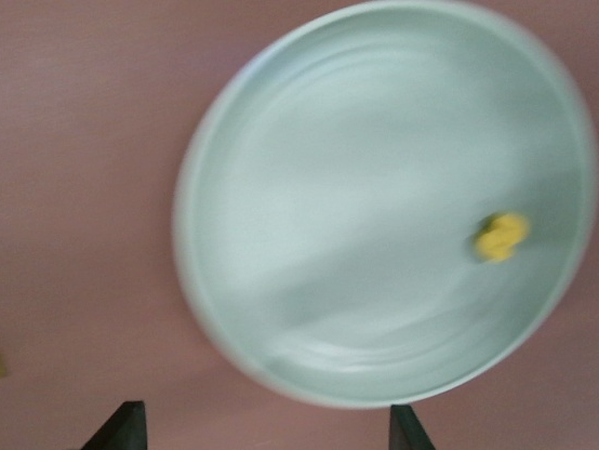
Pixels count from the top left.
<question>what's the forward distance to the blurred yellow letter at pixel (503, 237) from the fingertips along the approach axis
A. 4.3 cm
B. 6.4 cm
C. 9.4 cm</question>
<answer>B.</answer>
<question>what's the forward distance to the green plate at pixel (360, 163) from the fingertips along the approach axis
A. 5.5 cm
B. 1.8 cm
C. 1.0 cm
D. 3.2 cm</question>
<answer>A.</answer>
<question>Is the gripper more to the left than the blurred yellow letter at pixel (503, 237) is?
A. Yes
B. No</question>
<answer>A.</answer>
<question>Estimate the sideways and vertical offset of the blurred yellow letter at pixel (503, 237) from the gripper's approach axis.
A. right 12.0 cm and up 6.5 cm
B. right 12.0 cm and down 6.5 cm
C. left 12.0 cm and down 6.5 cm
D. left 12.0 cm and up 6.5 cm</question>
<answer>A.</answer>
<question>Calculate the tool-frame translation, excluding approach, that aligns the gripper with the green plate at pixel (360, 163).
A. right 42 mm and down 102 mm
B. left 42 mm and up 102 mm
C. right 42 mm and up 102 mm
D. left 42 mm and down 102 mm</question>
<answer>C.</answer>
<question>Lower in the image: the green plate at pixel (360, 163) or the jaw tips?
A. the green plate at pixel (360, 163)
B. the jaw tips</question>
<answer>B.</answer>
